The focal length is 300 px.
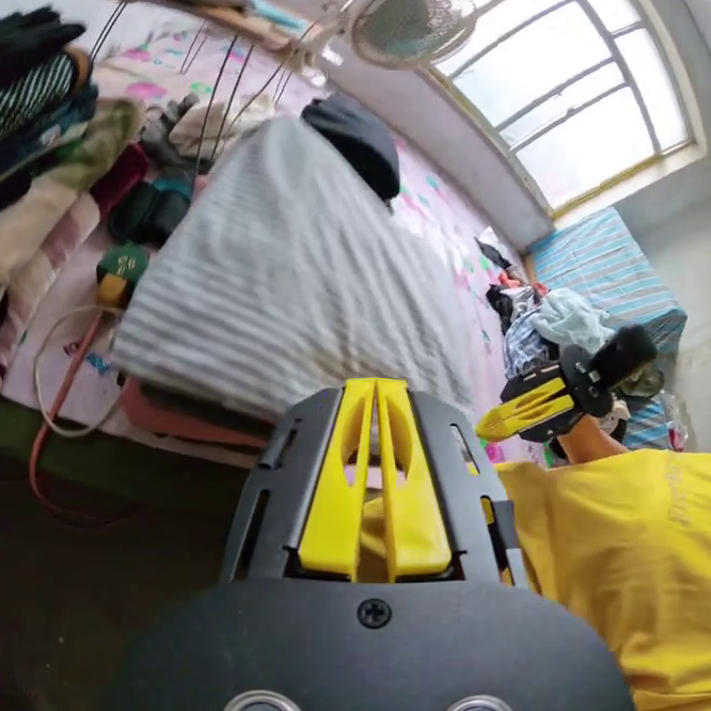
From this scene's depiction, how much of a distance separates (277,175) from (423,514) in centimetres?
26.8

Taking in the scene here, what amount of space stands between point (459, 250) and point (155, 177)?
1385mm

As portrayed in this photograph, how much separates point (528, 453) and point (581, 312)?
2.433 ft

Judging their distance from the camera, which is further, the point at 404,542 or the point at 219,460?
the point at 219,460

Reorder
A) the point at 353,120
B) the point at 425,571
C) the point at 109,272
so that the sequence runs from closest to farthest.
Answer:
the point at 425,571, the point at 109,272, the point at 353,120

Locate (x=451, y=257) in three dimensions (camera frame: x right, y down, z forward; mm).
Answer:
(452, -473, 1370)

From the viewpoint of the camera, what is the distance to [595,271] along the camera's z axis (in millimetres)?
1845

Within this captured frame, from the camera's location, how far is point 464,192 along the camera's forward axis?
215.9cm

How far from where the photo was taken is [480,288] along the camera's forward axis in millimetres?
1472

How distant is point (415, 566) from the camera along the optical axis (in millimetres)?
56

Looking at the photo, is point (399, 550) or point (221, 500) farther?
point (221, 500)

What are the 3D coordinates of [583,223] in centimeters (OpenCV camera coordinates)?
(194.3, -119.2, 203.7)

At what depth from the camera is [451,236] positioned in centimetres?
149.2

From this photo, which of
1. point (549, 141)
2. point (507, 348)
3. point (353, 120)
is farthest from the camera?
point (549, 141)

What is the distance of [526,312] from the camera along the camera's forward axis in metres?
1.41

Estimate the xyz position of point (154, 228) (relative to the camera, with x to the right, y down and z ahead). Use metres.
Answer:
(-0.378, -0.247, 0.473)

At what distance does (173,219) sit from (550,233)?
9.604 feet

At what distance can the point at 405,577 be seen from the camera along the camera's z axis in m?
0.06

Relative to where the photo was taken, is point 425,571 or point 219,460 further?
point 219,460

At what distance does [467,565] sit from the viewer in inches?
2.12

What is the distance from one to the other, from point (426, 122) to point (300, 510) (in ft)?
8.08

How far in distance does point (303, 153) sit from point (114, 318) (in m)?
0.39

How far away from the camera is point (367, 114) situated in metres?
1.10
